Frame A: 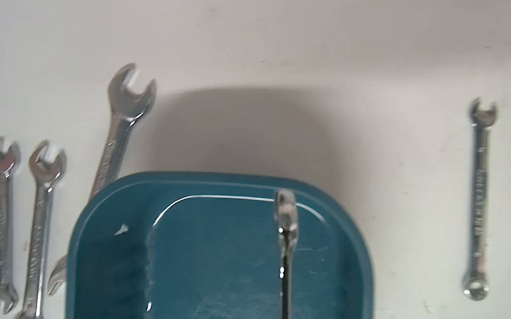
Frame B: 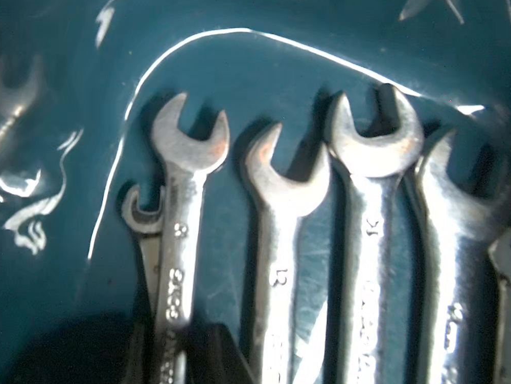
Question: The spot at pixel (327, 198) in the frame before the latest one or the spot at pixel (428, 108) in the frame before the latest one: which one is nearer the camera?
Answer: spot at pixel (327, 198) in the frame before the latest one

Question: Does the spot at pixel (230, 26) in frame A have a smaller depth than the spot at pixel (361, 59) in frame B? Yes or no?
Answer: no

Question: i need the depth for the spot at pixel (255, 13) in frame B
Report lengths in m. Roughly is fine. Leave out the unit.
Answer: 0.10

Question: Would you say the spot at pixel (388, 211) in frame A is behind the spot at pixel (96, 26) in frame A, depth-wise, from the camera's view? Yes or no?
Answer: no

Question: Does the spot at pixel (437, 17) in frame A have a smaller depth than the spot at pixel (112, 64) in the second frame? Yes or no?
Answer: no

